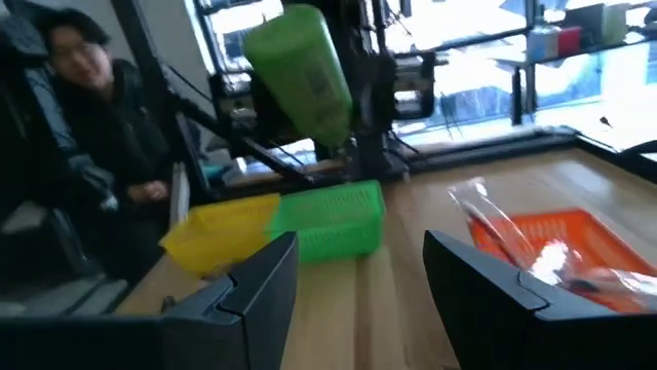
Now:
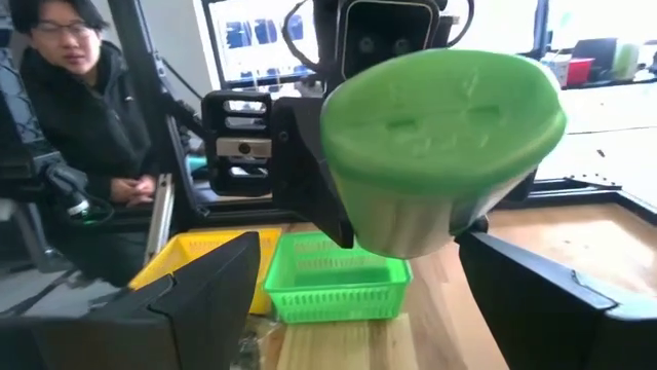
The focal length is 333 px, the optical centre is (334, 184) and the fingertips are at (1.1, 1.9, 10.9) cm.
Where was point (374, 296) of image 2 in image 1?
[356, 232]
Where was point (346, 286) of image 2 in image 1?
[333, 225]
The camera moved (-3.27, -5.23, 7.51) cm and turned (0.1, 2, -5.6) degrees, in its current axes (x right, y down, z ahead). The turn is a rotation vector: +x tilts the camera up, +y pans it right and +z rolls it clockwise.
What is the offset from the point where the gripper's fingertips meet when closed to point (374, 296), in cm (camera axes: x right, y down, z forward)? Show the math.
Match in image 1: (356, 232)
Lens distortion: small
With the camera's turn undone = (356, 232) rotated by (-0.1, -2, 5.6) degrees = (340, 234)
Disparity in y = 234 − 296 = -62 px
Pixels from centre = 234 − 184 = 50 px
Depth = (focal length × move down − pixels from centre × move ahead) / disparity = (333 × (-5.23) − 50 × 7.51) / (-62) = (-1741.59 − 375.5) / (-62) = -2117.09 / (-62) = 34.1 cm
Right of the camera = (x − centre x) × depth / focal length = (374 − 334) × 34.1 / 333 = 4.1 cm
Down from the camera = (y − centre y) × depth / focal length = (296 − 184) × 34.1 / 333 = 11.5 cm
From the fingertips = (right, down, depth) − fingertips = (4.1, 11.5, 34.1) − (1.1, 1.9, 10.9) = (3.0, 9.6, 23.2) cm
Between the fingers? no
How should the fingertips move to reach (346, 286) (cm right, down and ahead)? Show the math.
Match in image 1: (333, 225)
Lens distortion: small
With the camera's turn undone = (333, 225) rotated by (-0.1, -2, 5.6) degrees = (317, 225)
Disparity in y = 225 − 286 = -61 px
Pixels from centre = 225 − 184 = 41 px
Depth = (focal length × move down − pixels from centre × move ahead) / disparity = (333 × (-5.23) − 41 × 7.51) / (-61) = (-1741.59 − 307.91) / (-61) = -2049.5 / (-61) = 33.6 cm
Right of the camera = (x − centre x) × depth / focal length = (346 − 334) × 33.6 / 333 = 1.2 cm
Down from the camera = (y − centre y) × depth / focal length = (286 − 184) × 33.6 / 333 = 10.3 cm
From the fingertips = (right, down, depth) − fingertips = (1.2, 10.3, 33.6) − (1.1, 1.9, 10.9) = (0.1, 8.4, 22.7) cm
Between the fingers? no
